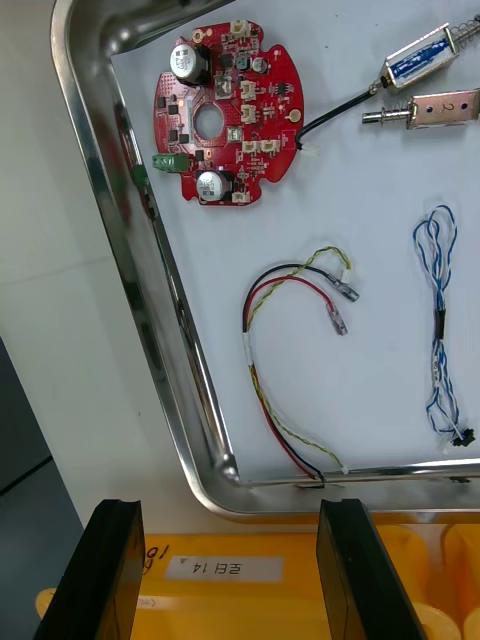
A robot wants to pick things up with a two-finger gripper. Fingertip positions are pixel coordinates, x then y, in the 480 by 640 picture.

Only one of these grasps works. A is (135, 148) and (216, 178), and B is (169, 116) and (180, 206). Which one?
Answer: B

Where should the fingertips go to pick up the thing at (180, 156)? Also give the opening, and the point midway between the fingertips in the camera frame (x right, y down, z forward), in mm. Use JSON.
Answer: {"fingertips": [[172, 134], [177, 190]], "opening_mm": 32, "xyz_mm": [-34, -93, 234]}

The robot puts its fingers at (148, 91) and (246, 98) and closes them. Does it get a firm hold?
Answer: No

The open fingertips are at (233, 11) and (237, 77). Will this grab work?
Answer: No

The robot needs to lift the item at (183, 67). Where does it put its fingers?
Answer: [[166, 67], [226, 63]]

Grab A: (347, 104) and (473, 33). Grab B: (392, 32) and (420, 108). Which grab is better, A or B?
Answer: A

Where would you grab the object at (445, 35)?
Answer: [[348, 88], [473, 56]]

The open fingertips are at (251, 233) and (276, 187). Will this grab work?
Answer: No

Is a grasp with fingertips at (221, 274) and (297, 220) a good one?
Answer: No

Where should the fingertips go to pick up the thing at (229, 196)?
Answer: [[205, 214], [247, 167]]

